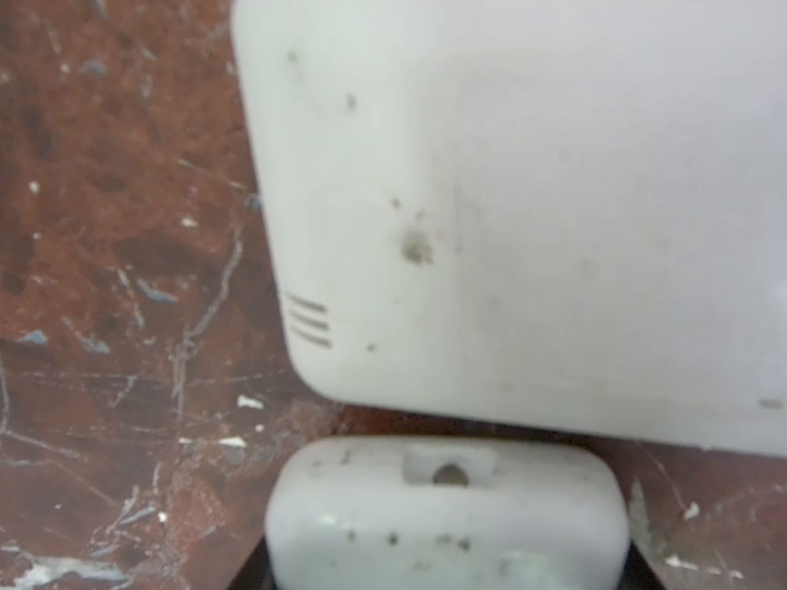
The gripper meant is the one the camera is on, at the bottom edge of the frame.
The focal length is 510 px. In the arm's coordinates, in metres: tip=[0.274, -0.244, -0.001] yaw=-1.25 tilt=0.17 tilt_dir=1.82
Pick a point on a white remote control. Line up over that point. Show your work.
White remote control: at (445, 527)
Going straight down, the gripper lands at: (454, 566)
Error right in the image ≈ 0.001 m
Error up in the image ≈ 0.025 m
Image right, in the arm's axes = (cos(yaw), sin(yaw)) = (cos(-1.25), sin(-1.25)) = (0.315, -0.949)
Image up, in the arm's axes = (-sin(yaw), cos(yaw)) = (0.949, 0.315)
Move = error right · image right + error up · image up = 0.001 · (0.315, -0.949) + 0.025 · (0.949, 0.315) = (0.024, 0.007) m
Goal = tip + move = (0.274, -0.244) + (0.024, 0.007) = (0.298, -0.237) m
Distance to move = √(0.024² + 0.007²) = 0.025 m
Already lined up (within 0.02 m)? 0.025 ≥ 0.02, so no
